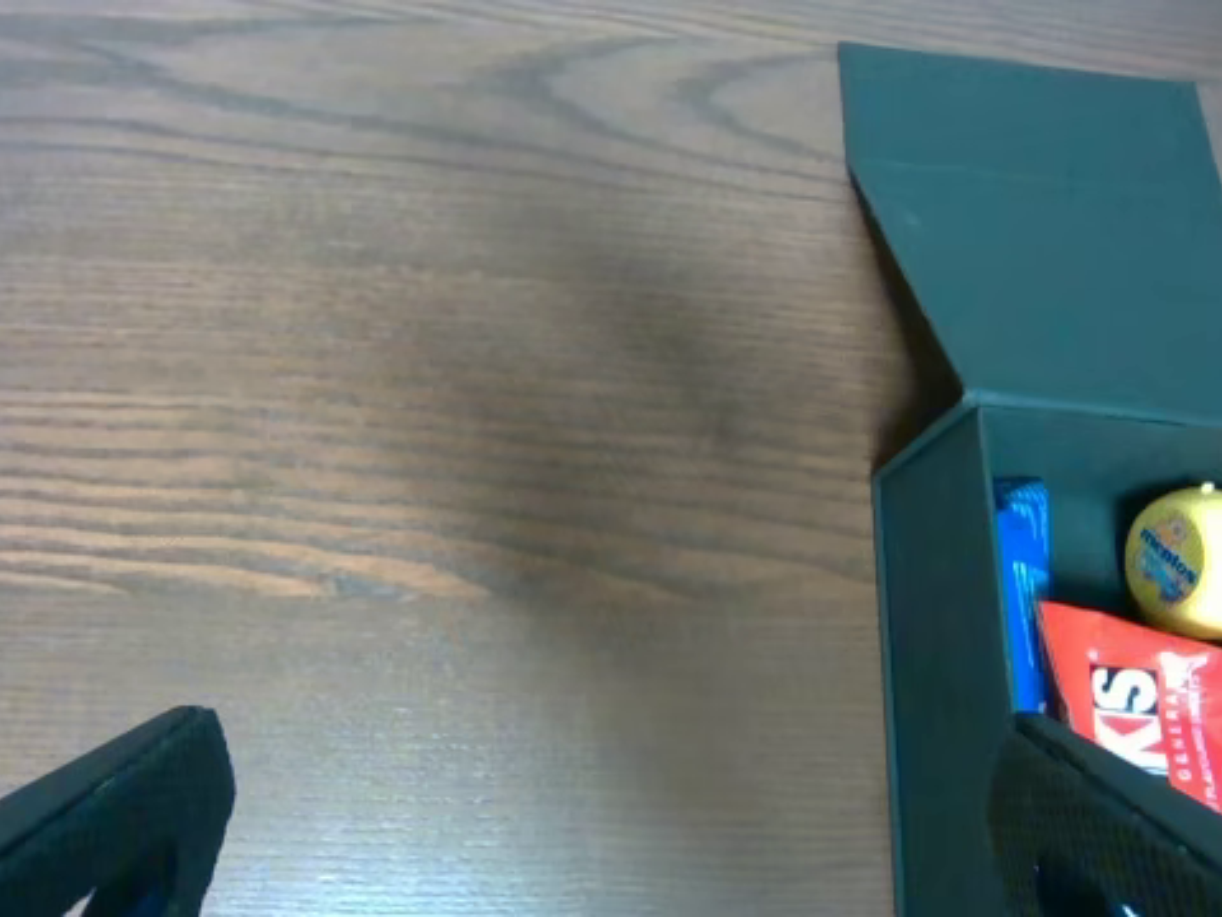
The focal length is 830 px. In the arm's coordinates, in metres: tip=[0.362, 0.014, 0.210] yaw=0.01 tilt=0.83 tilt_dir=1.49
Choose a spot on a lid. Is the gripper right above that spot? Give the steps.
Lid: pixel (1113, 301)
Where the gripper would land: (534, 772)
Gap right in the picture ≈ 0.225 m
Gap up in the picture ≈ 0.179 m
Picture right, in the arm's axes = (cos(yaw), sin(yaw)) = (cos(0.01), sin(0.01)) = (1.000, 0.010)
Picture up, in the arm's axes = (-sin(yaw), cos(yaw)) = (-0.010, 1.000)
Move = gap right × picture right + gap up × picture up = 0.225 × (1.000, 0.010) + 0.179 × (-0.010, 1.000) = (0.223, 0.181) m
Target = tip + move = (0.362, 0.014) + (0.223, 0.181) = (0.585, 0.195) m
Length of the move = √(0.223² + 0.181²) = 0.287 m
Lined up (within 0.02 m)? 0.287 ≥ 0.02, so no
